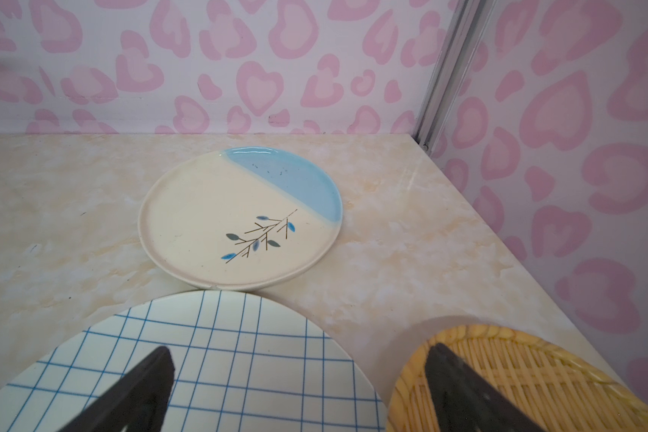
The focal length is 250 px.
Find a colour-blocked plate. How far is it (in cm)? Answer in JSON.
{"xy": [240, 217], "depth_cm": 26.4}
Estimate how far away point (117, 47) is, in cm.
35.3
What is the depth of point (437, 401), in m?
0.08
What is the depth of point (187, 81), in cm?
38.8
